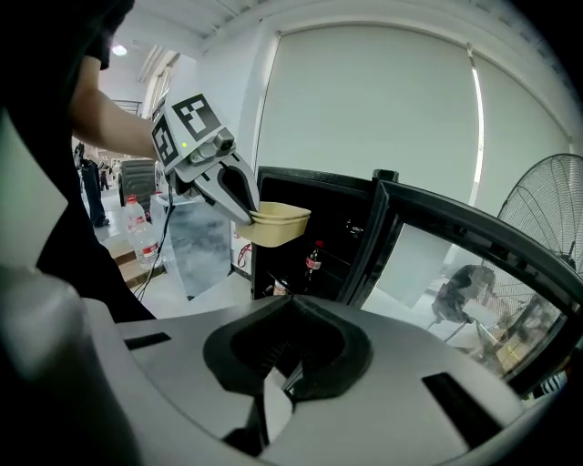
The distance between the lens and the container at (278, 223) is 211 mm.
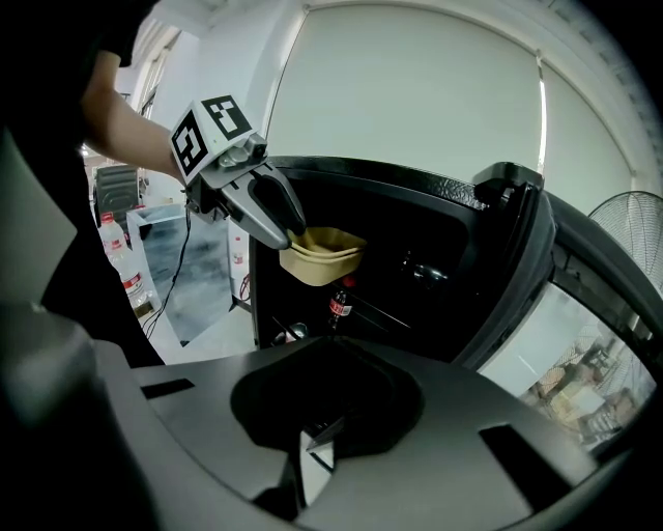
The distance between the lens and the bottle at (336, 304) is 386 mm.
